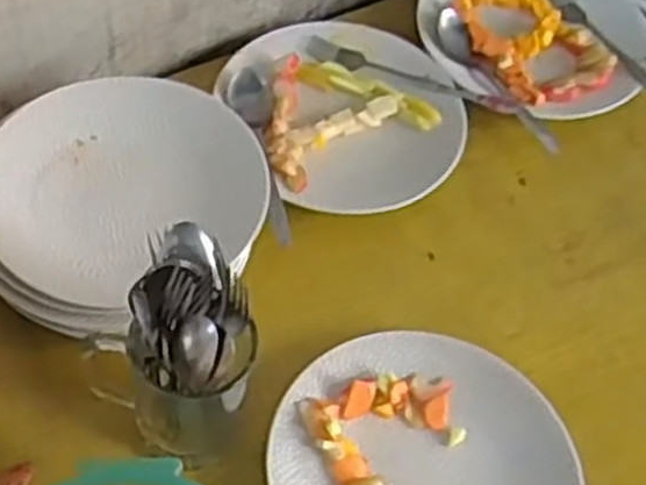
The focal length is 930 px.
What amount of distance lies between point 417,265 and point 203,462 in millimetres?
235

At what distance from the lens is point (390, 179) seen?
76.2 cm

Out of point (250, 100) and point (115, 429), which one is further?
point (250, 100)

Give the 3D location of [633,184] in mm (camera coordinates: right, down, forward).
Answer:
(252, -46, 819)

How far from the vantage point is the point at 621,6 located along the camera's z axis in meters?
0.911

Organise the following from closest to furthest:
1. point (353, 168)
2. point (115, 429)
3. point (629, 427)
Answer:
1. point (115, 429)
2. point (629, 427)
3. point (353, 168)

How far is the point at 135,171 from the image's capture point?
0.671m

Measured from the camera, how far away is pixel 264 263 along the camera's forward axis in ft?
2.263

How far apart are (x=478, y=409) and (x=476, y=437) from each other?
0.019 metres

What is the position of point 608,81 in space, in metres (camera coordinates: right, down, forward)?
(0.238, -0.135, 0.850)

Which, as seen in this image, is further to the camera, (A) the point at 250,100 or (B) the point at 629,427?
(A) the point at 250,100

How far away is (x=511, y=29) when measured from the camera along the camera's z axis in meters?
0.870

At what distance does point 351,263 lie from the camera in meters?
0.720

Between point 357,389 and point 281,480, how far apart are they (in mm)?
83

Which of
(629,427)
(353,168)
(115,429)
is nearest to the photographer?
(115,429)

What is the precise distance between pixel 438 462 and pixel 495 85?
0.340 metres

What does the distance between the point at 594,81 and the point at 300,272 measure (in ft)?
1.072

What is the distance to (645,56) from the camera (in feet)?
2.909

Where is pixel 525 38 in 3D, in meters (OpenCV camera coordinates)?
(0.174, -0.177, 0.869)

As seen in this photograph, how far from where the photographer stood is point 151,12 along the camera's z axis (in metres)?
0.749

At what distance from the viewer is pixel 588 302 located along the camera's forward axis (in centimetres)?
73.3

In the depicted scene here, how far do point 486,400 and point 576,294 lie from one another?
134 millimetres
